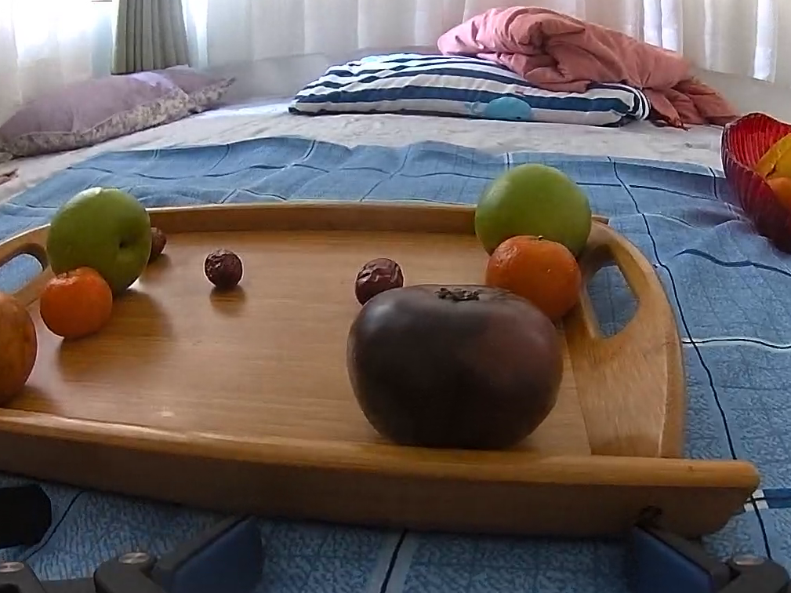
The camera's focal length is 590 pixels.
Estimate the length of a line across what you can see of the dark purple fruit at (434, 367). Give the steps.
Physical span ≈ 6.0 cm
Edges: (347, 367), (563, 367)
Apparent span = 563 - 347 = 216 px
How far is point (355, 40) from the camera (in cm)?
145.2
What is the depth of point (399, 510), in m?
0.152
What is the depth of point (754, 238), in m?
0.398
